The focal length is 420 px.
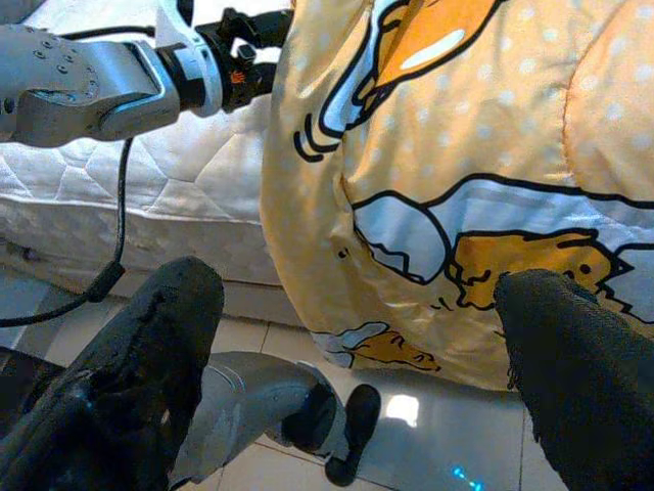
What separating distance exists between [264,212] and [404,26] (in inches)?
8.47

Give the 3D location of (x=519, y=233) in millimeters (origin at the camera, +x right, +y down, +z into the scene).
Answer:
(152, -6, 324)

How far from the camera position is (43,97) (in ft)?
0.75

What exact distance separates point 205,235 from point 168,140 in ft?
0.49

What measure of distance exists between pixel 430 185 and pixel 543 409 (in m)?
0.26

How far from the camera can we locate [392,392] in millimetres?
794

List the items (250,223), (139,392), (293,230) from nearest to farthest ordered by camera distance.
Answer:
(139,392) → (293,230) → (250,223)

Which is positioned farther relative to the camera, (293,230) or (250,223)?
(250,223)

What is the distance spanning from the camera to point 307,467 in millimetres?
797

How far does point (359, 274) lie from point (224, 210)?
193 millimetres

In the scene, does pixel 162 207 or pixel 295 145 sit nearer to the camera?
pixel 295 145

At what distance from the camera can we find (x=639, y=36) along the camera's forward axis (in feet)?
0.86

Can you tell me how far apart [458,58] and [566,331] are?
0.27m

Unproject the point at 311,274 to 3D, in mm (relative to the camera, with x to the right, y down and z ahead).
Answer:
(-17, 37, 467)

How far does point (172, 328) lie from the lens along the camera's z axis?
3.02 inches

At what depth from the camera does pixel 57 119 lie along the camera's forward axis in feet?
0.80

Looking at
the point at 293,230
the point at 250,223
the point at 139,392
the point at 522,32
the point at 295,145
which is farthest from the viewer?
the point at 250,223

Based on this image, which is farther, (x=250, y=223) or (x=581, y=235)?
(x=250, y=223)

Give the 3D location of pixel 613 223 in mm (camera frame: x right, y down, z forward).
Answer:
(206, -13, 294)

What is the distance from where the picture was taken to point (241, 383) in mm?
385

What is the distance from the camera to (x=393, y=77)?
1.059 ft

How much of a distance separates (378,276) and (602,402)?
0.37m

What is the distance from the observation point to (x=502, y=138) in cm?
29.2
